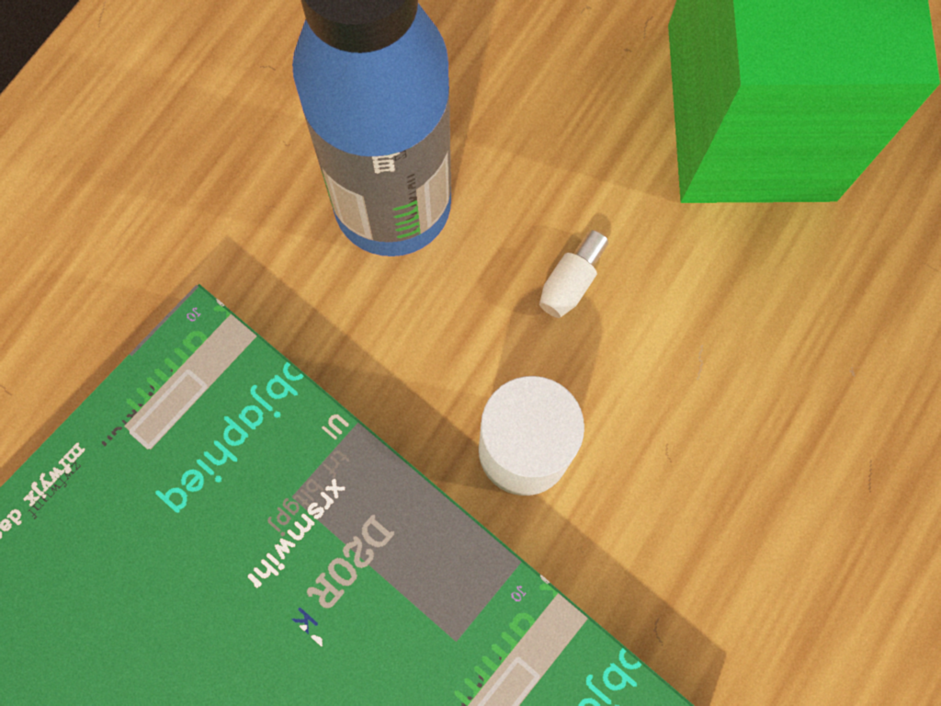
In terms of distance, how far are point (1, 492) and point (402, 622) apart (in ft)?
0.450

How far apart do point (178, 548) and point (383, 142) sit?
0.145 m

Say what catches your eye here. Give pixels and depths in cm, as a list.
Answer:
- cylinder (529, 435): 32.8 cm

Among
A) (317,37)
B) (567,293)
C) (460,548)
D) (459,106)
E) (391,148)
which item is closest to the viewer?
(317,37)

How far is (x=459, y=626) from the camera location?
330 mm

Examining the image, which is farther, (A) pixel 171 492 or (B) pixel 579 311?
(B) pixel 579 311

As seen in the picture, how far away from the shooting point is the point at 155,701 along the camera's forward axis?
0.323 metres

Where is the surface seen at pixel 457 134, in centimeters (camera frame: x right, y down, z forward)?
(-0.5, -8.5, 40.4)

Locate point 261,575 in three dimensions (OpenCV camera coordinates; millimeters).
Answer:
(-67, 71, 334)

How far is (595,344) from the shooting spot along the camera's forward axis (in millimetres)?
383

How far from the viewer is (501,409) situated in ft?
1.083

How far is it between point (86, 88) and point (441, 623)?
0.248 metres

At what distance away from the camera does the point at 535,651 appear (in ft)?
1.077

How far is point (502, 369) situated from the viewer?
1.248 feet

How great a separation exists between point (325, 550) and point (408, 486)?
0.033 m

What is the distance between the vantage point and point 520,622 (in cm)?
33.1

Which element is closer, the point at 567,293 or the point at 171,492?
the point at 171,492

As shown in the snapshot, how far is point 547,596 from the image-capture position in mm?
333
